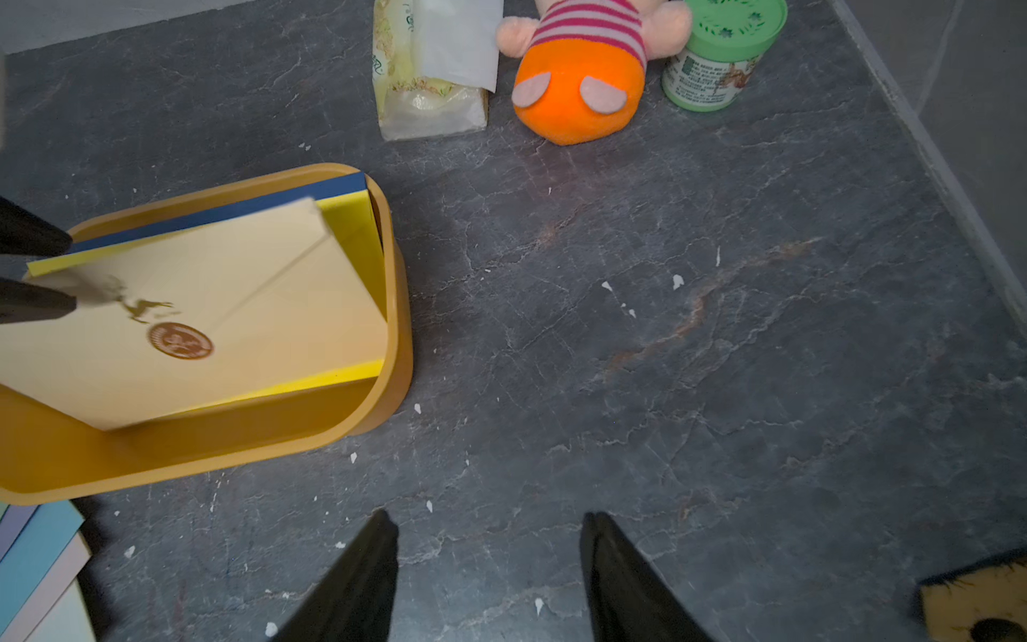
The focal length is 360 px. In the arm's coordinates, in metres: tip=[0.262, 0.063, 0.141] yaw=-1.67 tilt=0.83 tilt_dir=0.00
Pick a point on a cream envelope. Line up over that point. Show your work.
Cream envelope: at (219, 313)
Going straight down, the gripper lands at: (520, 493)
Error right in the picture ~ -0.160 m
Error up in the picture ~ 0.087 m
Picture right, in the arm's axes = (cos(yaw), sin(yaw)) = (cos(-1.67), sin(-1.67)) = (-0.099, -0.995)
Picture up, in the arm's axes = (-sin(yaw), cos(yaw)) = (0.995, -0.099)
Move = error right * picture right + error up * picture up = -0.160 * (-0.099, -0.995) + 0.087 * (0.995, -0.099) = (0.102, 0.151) m
Goal = tip + move = (0.262, 0.063) + (0.102, 0.151) = (0.364, 0.214) m
Length of the move = sqrt(0.102**2 + 0.151**2) = 0.182 m
Lined up to begin with (within 0.02 m)? 0.182 >= 0.02, so no
